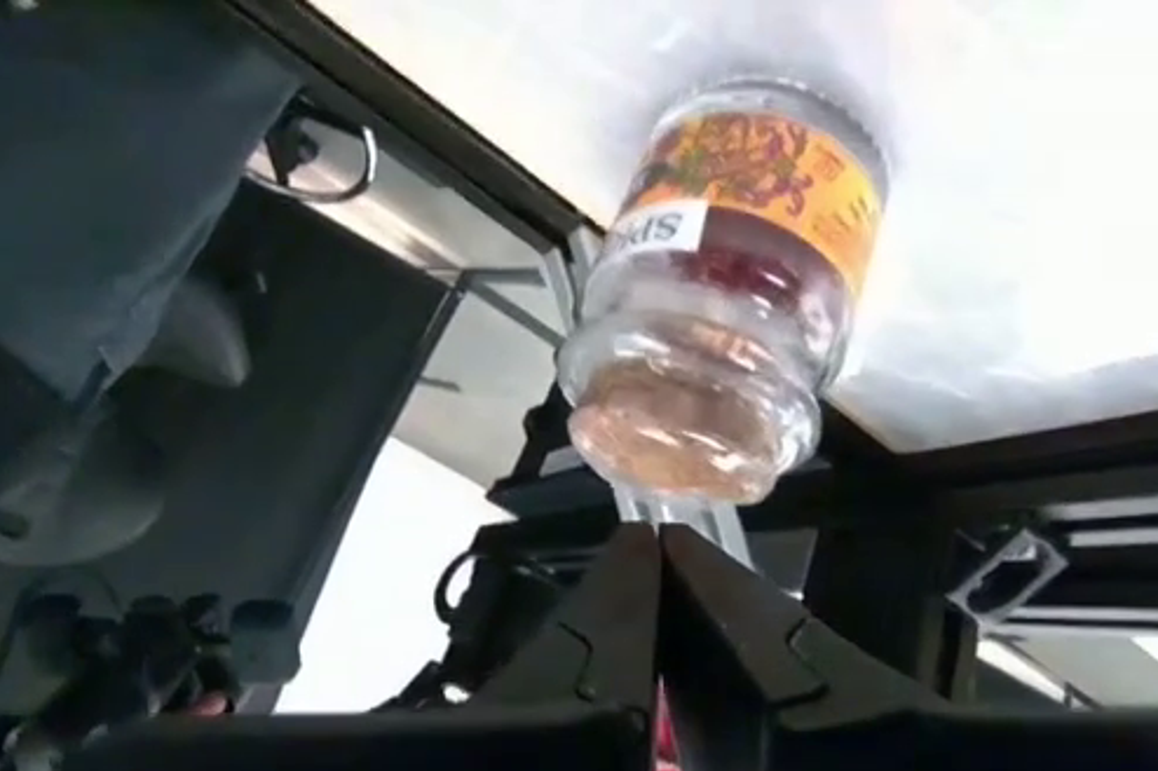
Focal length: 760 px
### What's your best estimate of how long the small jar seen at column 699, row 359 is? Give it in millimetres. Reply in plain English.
The longest visible dimension of the small jar seen at column 699, row 359 is 64 mm.

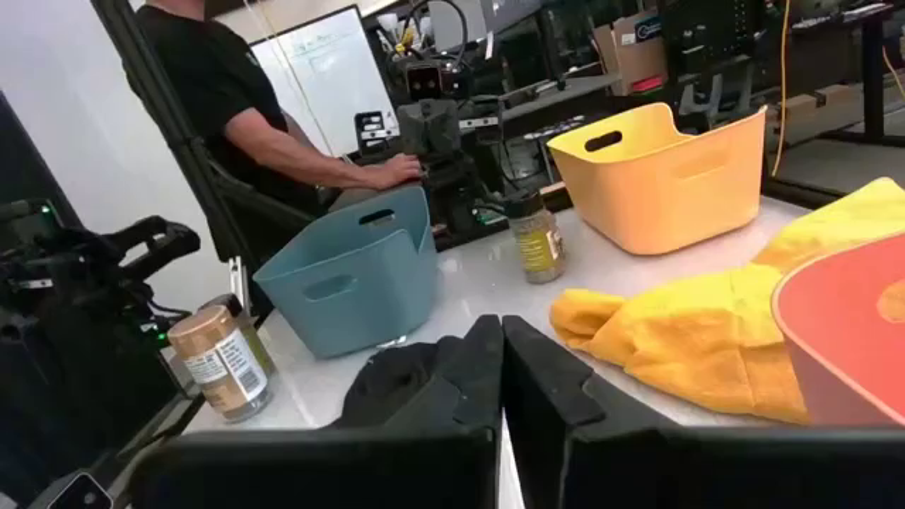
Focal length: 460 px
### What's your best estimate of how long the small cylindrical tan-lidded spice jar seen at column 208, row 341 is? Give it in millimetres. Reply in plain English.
The longest visible dimension of the small cylindrical tan-lidded spice jar seen at column 208, row 341 is 122 mm.

